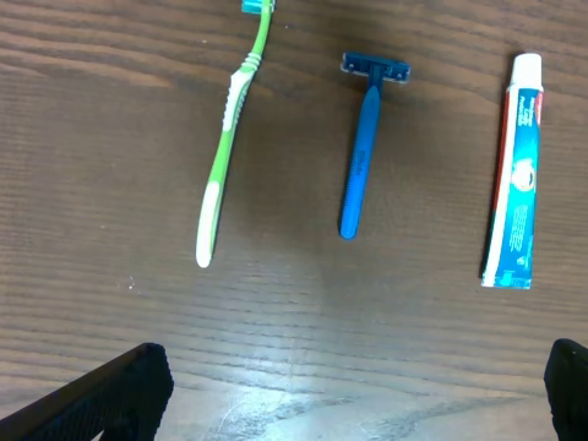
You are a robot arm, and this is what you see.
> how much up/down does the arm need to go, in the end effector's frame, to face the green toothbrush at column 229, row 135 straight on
15 millimeters up in the tool frame.
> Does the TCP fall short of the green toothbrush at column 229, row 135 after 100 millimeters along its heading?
yes
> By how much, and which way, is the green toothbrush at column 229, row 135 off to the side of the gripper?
Best guess: 70 millimeters left.
